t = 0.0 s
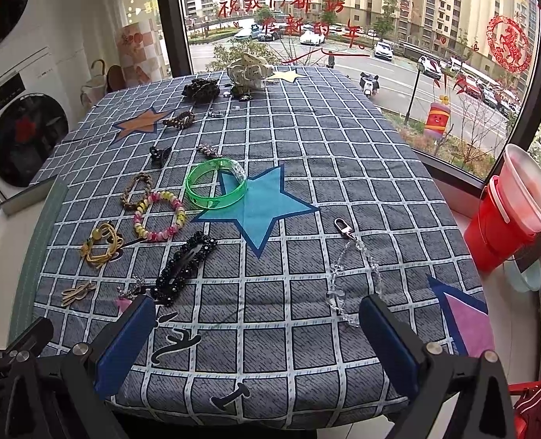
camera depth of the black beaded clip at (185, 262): 22 cm
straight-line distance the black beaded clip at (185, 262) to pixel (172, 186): 12 cm
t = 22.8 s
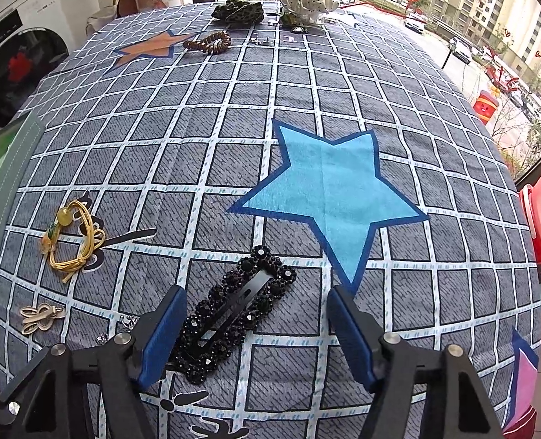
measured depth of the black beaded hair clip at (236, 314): 11 cm
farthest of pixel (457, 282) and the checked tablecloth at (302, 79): the checked tablecloth at (302, 79)
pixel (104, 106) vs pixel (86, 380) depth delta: 14 cm
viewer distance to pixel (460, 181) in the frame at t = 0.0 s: 88 cm
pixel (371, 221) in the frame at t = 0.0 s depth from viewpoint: 25 cm
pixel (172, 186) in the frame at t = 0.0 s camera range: 29 cm
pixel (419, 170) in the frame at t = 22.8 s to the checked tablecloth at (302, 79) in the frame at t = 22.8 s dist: 14 cm
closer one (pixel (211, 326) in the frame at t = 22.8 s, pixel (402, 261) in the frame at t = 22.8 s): pixel (211, 326) in the frame at t = 22.8 s
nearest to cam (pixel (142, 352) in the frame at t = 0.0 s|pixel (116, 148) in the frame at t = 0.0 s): pixel (142, 352) in the frame at t = 0.0 s
